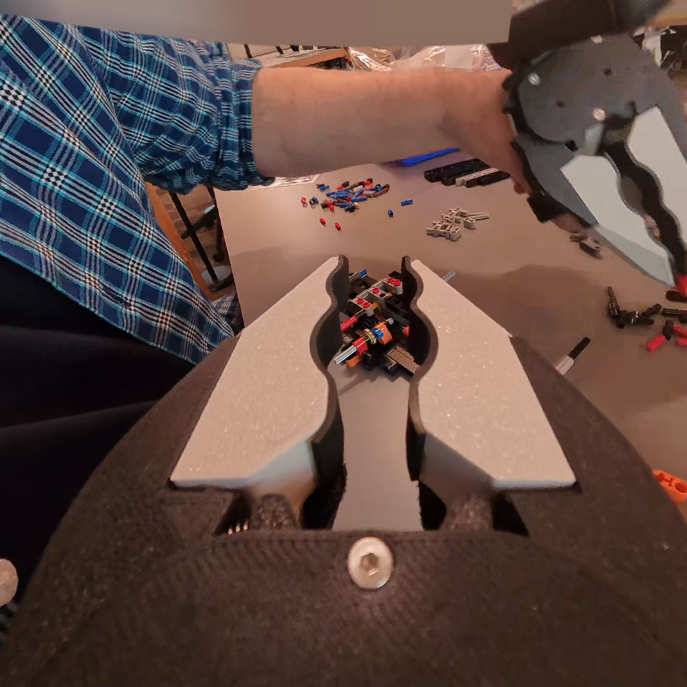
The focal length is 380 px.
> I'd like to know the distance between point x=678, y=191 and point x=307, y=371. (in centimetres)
25.1 centimetres
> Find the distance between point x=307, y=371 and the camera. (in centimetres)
8.6 centimetres
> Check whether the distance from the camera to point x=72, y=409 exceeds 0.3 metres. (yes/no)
no
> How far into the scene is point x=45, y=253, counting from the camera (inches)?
7.7 inches
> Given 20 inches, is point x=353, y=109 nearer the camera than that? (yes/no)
yes
